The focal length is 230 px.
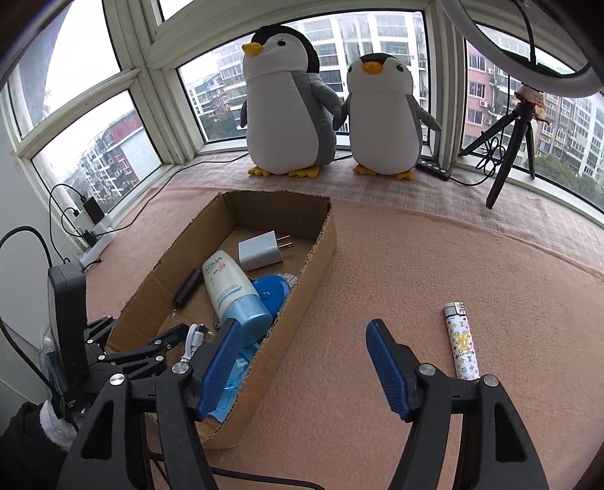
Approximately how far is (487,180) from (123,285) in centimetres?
69.2

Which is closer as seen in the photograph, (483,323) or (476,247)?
(483,323)

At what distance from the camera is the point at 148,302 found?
22.5 centimetres

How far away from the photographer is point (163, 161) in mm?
611

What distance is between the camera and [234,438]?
0.481 feet

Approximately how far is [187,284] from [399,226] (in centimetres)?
28.1

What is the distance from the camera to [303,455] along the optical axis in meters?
0.144

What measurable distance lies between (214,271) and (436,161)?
427 millimetres

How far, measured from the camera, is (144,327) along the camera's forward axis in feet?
0.728

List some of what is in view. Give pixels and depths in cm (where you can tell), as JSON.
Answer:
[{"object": "ring light tripod", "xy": [517, 143]}, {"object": "pink cloth-covered bench", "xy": [434, 271], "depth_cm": 23.1}, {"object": "cardboard box", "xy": [317, 249], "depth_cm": 20.3}, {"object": "patterned white lighter", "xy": [461, 341], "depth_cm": 16.7}, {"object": "round blue lid", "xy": [272, 292], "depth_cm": 23.2}]

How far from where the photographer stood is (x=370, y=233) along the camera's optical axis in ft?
0.937

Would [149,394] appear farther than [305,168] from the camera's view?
No

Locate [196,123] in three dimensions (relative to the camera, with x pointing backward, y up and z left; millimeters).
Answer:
(-572, 427, 328)

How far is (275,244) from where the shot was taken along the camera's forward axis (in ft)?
0.846

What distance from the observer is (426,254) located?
24.8cm

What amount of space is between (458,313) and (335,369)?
0.130 m

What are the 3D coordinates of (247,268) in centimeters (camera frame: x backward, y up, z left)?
(-26.5, -0.8, 6.4)

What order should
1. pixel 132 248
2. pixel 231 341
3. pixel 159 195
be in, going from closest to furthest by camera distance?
pixel 231 341 < pixel 132 248 < pixel 159 195
